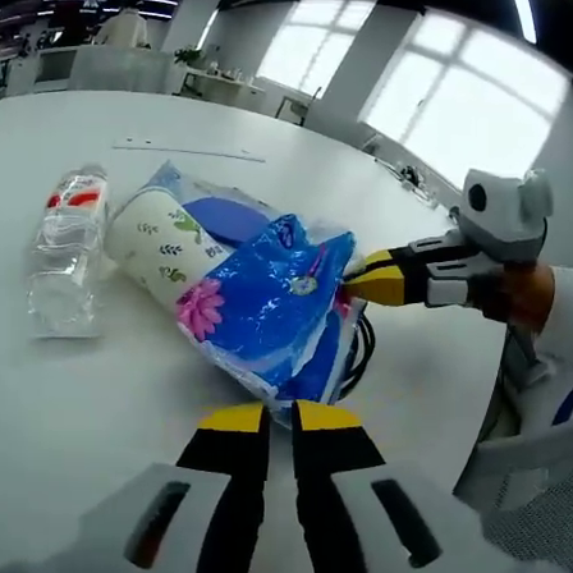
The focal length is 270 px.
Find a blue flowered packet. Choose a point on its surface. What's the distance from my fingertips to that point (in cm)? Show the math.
Where the fingertips would meet: pixel (276, 388), depth ≈ 12.4 cm
Blue flowered packet: pixel (264, 312), depth ≈ 14.6 cm
Ahead = object depth − fingertip depth = 14.6 − 12.4 = 2.2 cm
Right of the fingertips ≈ -0.7 cm
Down from the fingertips ≈ -3.5 cm
Straight-line distance = √(ahead² + right² + down²) = √(2.2² + (-0.7)² + (-3.5)²) = 4.2 cm
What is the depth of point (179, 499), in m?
0.04
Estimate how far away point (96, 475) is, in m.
0.09
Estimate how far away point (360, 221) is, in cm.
46.8
